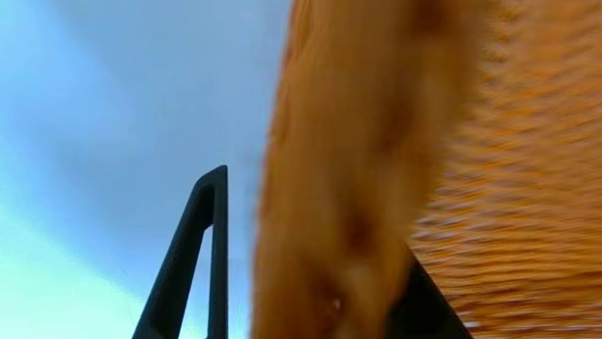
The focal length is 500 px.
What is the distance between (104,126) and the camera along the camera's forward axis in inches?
6.61

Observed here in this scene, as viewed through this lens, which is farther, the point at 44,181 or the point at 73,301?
the point at 73,301

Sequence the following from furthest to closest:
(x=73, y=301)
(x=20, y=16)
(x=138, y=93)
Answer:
(x=73, y=301)
(x=138, y=93)
(x=20, y=16)

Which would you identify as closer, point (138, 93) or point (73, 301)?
point (138, 93)

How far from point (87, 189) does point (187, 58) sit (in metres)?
0.06

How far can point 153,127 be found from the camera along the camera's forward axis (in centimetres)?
17.3

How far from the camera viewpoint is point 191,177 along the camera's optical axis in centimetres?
18.7

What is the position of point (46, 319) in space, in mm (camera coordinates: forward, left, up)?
(205, 113, -66)

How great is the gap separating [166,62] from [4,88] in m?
0.05

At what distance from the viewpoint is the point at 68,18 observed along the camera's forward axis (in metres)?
0.15

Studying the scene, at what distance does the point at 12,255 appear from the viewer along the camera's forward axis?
185mm

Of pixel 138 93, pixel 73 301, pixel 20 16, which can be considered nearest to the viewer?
pixel 20 16

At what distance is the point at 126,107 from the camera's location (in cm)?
16.7

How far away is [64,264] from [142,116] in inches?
2.93

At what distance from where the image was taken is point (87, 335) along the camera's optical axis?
21.5 centimetres

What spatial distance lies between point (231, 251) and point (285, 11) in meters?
0.10

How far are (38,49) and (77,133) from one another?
0.099ft

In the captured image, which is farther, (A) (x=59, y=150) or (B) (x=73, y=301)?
(B) (x=73, y=301)

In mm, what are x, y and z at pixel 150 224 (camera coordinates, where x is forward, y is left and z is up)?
(193, 60, -22)

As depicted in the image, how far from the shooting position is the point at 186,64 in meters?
0.17

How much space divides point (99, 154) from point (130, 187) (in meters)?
0.02

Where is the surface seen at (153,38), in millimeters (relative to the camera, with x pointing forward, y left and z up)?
(158, 47, 42)

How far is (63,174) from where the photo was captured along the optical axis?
173mm
